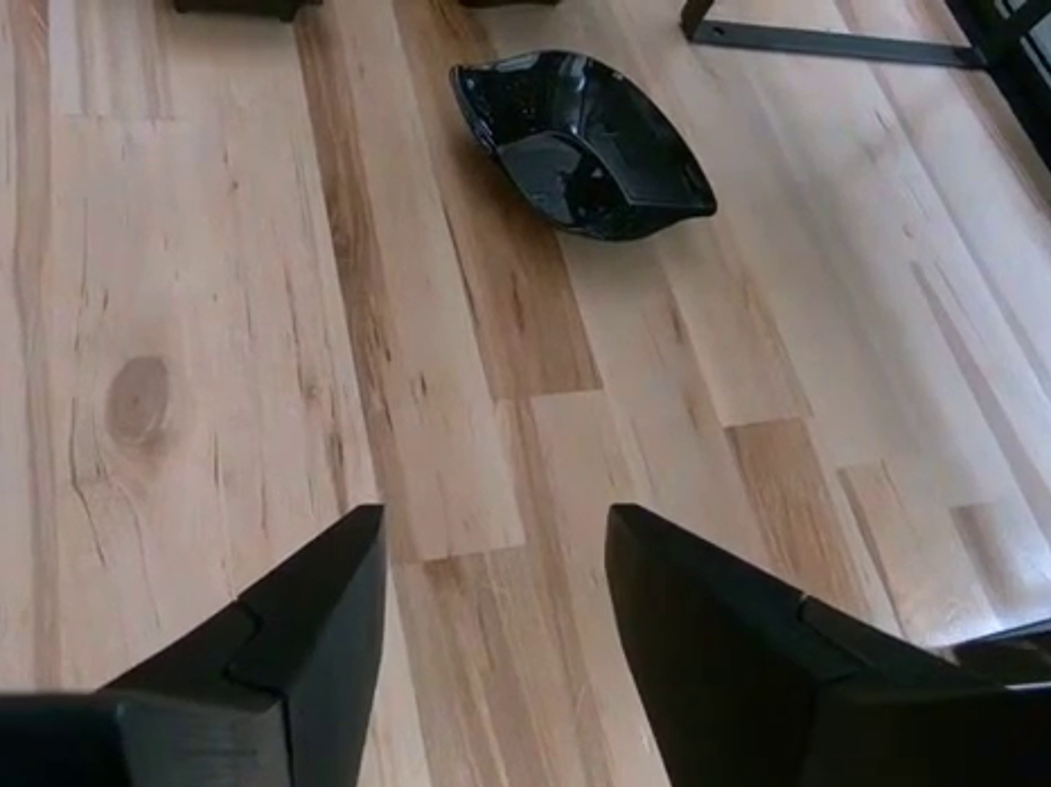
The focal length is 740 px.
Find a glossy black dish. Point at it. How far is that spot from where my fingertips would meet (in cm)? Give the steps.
Where the fingertips would meet: pixel (509, 531), depth ~ 10.9 cm
Glossy black dish: pixel (592, 154), depth ~ 28.5 cm
Ahead = object depth - fingertip depth = 28.5 - 10.9 = 17.6 cm
Right of the fingertips ~ 4.9 cm
Down from the fingertips ~ -11.6 cm
Distance = sqrt(ahead**2 + right**2 + down**2) = sqrt(17.6**2 + 4.9**2 + (-11.6)**2) = 21.6 cm
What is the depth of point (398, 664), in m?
0.204
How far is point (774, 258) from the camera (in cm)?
31.3
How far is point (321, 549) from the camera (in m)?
0.089
